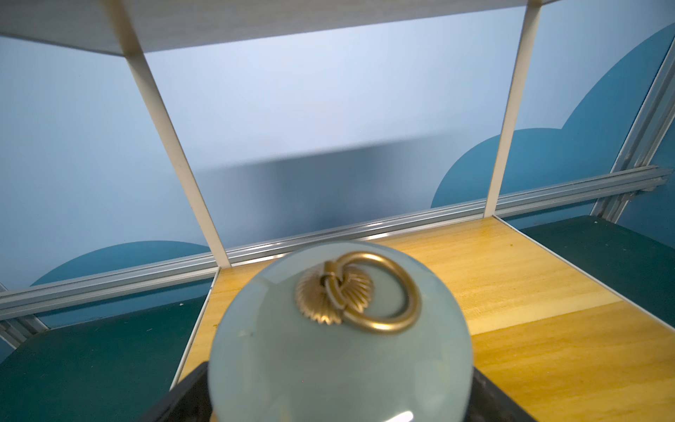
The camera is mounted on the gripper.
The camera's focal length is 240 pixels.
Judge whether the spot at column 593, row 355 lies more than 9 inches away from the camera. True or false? False.
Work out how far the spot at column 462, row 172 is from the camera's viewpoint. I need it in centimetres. About 44.0 centimetres.
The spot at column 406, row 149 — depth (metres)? About 0.400 metres.
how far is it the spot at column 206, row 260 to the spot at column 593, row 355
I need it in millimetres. About 416 millimetres.
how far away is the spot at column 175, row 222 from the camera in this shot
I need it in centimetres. About 38.2 centimetres.
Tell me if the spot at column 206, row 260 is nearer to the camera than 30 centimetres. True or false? False.
